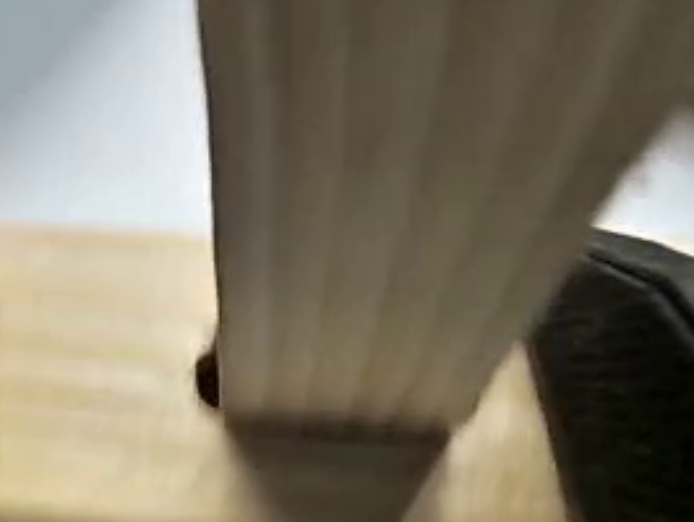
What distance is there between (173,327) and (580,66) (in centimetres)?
6.3

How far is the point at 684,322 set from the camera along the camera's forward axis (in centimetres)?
7.0

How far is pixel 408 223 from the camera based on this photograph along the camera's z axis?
0.052m

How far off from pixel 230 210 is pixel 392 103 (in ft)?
0.044

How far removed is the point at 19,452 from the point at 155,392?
0.66 inches

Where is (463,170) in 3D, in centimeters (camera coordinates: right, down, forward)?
(0.7, -0.5, 4.8)

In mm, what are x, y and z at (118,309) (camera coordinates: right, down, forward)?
(-28, 6, 95)

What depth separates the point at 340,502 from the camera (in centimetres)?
8.5

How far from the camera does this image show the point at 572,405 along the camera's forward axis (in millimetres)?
85

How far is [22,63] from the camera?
136mm

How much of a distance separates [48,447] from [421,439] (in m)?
0.041

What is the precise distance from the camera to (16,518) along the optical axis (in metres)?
0.086

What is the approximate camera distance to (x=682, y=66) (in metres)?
0.045

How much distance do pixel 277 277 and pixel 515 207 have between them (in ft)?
0.058

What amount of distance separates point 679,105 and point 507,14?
12mm

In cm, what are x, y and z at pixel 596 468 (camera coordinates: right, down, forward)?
(2.3, 1.9, 8.1)

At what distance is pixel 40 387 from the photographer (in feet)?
0.297

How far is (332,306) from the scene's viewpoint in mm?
62
